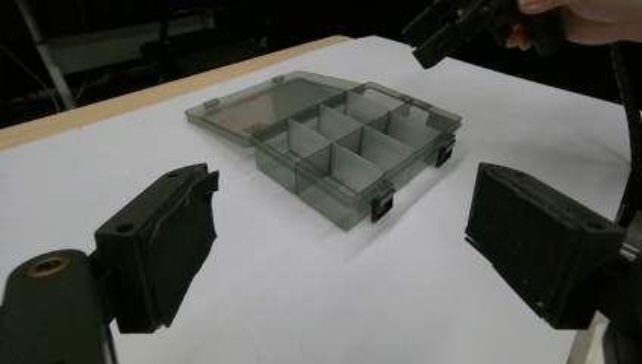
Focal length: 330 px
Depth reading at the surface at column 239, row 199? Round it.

31 cm.

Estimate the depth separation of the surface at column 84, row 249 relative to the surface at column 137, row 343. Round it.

5 cm.

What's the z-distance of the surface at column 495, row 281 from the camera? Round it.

25 cm.

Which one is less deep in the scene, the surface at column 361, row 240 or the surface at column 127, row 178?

The surface at column 361, row 240.

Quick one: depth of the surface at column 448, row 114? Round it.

37 cm.

